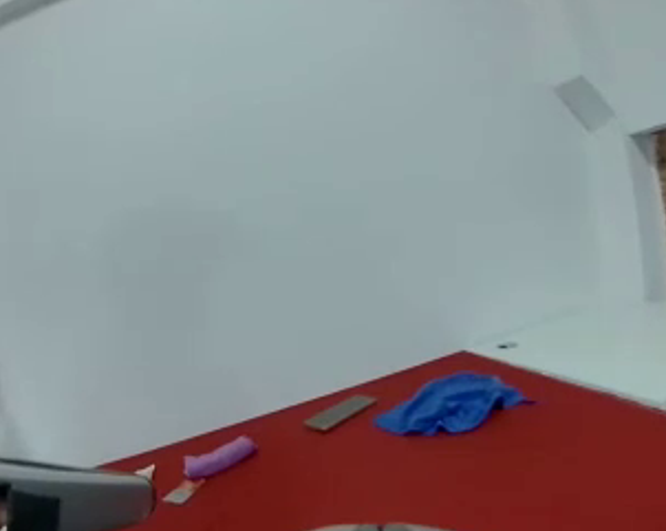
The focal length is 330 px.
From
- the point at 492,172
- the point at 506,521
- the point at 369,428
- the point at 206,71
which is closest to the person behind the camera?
the point at 506,521

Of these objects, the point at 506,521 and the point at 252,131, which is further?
the point at 252,131

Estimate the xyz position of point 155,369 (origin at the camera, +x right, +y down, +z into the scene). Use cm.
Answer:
(-46.8, 24.5, 79.8)

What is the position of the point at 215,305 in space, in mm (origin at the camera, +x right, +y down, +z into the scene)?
(-304, 93, 850)

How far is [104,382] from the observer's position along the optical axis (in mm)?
767

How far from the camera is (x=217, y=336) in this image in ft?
2.758

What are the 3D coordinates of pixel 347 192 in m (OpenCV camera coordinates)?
(0.038, -0.203, 0.955)

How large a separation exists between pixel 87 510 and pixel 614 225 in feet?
5.299

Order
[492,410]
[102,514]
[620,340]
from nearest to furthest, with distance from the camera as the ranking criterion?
1. [102,514]
2. [492,410]
3. [620,340]

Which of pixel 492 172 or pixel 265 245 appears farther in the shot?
pixel 492 172

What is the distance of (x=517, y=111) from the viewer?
3.680 feet

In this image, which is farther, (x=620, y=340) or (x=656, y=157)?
(x=656, y=157)

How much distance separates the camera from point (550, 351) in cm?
75.8

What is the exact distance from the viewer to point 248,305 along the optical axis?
34.12 inches

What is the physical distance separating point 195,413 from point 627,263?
1626 millimetres

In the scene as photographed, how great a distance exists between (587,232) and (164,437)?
161.2 cm

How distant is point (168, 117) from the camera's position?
87.9 cm

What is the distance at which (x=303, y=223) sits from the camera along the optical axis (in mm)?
921

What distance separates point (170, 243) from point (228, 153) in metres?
0.276

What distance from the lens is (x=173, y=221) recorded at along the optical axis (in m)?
0.854

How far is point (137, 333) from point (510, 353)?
1.000m

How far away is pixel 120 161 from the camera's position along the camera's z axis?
84.2 centimetres

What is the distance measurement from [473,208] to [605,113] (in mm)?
777
